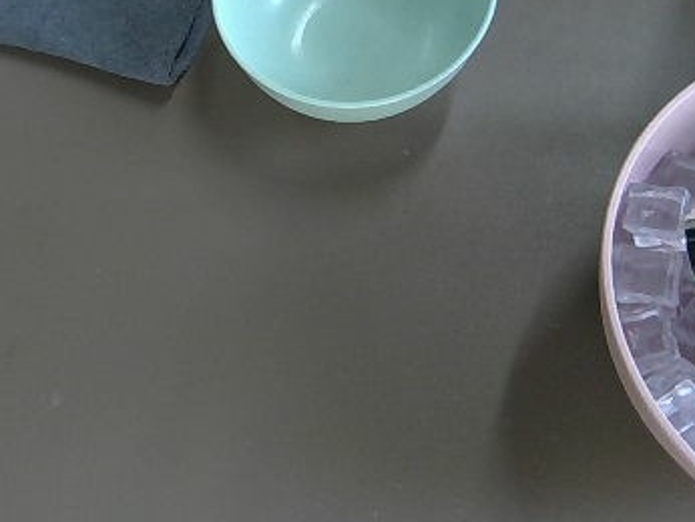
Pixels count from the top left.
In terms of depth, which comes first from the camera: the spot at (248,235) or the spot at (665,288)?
the spot at (665,288)
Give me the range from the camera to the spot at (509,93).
roughly 0.48 m
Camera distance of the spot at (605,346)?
roughly 0.44 m
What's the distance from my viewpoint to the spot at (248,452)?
roughly 0.43 m
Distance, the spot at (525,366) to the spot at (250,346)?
roughly 0.13 m
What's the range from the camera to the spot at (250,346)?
roughly 0.44 m
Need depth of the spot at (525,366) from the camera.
roughly 0.44 m
